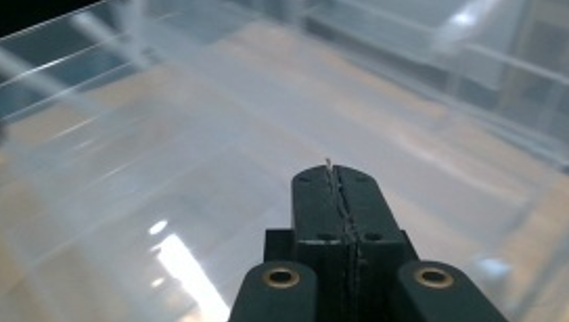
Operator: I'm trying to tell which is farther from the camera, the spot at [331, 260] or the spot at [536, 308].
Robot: the spot at [536, 308]
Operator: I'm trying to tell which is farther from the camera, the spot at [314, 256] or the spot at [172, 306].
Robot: the spot at [172, 306]
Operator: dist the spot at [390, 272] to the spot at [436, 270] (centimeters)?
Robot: roughly 1.0 cm
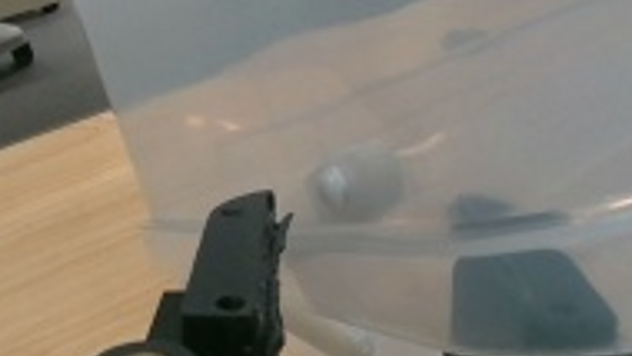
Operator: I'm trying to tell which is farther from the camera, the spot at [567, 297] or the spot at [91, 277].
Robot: the spot at [91, 277]
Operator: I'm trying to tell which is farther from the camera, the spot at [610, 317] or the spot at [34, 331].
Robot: the spot at [34, 331]
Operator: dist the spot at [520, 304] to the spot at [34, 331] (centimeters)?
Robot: roughly 30.6 cm
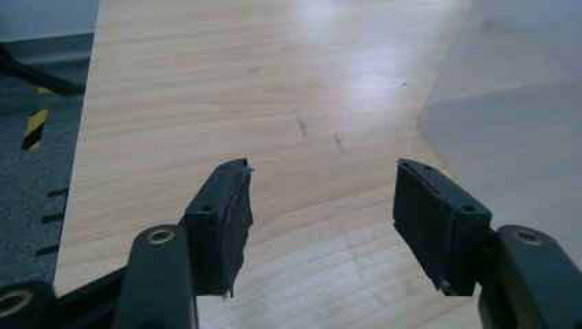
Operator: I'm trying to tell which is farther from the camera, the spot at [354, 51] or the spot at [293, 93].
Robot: the spot at [354, 51]
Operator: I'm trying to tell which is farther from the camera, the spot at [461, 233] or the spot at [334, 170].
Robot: the spot at [334, 170]
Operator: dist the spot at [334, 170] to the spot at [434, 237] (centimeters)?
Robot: roughly 11.5 cm
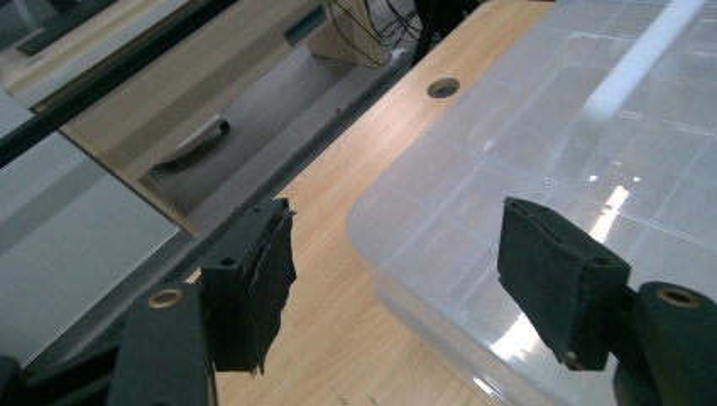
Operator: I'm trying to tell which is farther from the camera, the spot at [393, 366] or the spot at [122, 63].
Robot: the spot at [122, 63]
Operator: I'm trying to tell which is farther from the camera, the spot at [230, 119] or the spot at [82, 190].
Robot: the spot at [230, 119]
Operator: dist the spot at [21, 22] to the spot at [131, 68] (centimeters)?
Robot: roughly 73.3 cm
